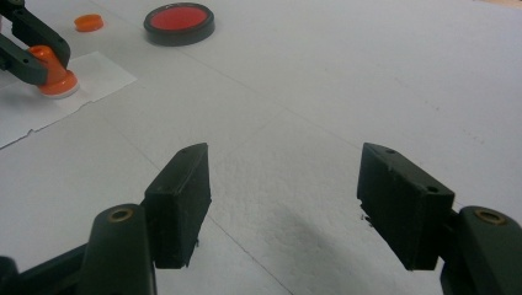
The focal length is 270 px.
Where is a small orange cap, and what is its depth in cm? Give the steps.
Location: (89, 22)
Opposite edges: (76, 25), (102, 20)
Span in the image = √((102 - 76)² + (25 - 20)²) = 26 px
True span ≈ 2.6 cm
Distance = focal length × true span / span in the image = 270 × 2.6 / 26 = 27.0 cm
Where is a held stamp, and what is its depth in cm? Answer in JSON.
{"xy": [54, 70], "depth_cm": 19.0}
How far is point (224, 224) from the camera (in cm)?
13.5
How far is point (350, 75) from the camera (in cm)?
21.6
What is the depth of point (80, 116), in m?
0.19
